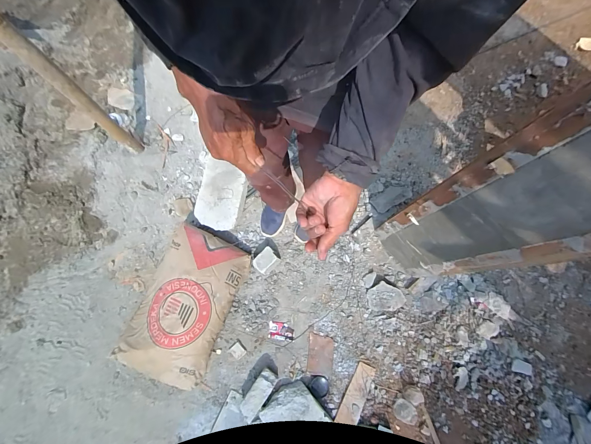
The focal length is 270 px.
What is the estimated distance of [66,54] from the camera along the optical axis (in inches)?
53.77

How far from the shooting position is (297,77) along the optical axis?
0.255 metres

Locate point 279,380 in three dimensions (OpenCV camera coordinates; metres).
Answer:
(-0.065, 0.632, 1.070)

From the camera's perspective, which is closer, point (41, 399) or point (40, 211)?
point (41, 399)

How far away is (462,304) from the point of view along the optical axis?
1175 mm

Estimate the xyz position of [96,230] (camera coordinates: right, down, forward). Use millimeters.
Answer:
(-870, 35, 1171)

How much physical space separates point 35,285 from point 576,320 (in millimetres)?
2256

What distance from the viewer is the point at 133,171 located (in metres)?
1.254

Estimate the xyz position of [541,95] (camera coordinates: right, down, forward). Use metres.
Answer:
(1.260, -0.650, 1.377)

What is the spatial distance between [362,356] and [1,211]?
1587 millimetres

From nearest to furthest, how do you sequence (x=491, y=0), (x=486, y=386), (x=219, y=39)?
1. (x=219, y=39)
2. (x=491, y=0)
3. (x=486, y=386)

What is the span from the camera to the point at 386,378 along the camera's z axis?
1.093m

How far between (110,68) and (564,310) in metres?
2.440

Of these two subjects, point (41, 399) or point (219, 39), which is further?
point (41, 399)

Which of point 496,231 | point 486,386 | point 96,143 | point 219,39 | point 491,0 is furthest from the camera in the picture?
point 96,143

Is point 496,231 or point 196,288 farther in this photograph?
point 196,288

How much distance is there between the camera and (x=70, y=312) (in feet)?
3.532

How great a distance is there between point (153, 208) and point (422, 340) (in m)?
1.331

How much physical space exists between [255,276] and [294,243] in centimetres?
23.0

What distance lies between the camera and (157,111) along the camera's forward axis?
1.381 m

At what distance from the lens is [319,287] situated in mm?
1184

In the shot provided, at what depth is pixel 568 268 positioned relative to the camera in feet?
3.859

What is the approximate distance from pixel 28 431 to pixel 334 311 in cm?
123.8
